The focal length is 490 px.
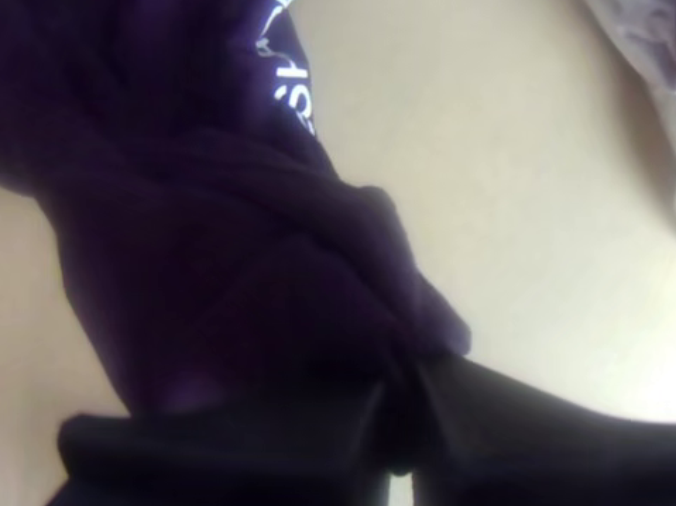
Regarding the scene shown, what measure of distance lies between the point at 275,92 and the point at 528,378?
0.768 feet

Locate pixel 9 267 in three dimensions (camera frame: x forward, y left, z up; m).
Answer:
(0.304, 0.250, -0.014)

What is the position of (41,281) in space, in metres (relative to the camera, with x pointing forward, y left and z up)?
(0.302, 0.215, -0.023)

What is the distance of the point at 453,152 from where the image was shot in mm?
299

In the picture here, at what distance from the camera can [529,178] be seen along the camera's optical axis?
29.5cm

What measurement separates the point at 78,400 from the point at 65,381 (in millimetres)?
16

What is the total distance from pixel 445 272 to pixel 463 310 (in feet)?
0.086

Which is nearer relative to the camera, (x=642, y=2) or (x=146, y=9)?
(x=642, y=2)

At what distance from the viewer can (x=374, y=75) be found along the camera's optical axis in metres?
0.306

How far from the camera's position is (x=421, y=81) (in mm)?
305

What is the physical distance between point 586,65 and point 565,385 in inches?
9.02

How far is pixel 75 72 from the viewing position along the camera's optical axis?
278 millimetres

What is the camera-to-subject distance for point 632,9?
0.245m

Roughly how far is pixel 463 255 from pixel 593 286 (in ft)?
0.300

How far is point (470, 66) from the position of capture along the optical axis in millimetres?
304

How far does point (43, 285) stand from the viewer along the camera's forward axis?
0.301 meters

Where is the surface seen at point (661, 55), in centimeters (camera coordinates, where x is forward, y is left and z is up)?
(24.4, -20.6, 12.8)

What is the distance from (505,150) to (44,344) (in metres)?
0.347

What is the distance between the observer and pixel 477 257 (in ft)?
0.955
